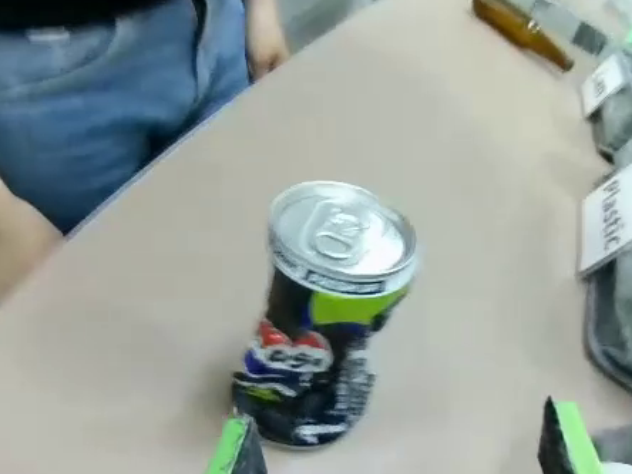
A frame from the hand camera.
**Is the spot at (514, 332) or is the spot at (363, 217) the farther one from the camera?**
The spot at (514, 332).

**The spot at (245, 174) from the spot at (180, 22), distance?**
Around 0.166 meters.

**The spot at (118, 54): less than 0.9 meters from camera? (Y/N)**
Y.

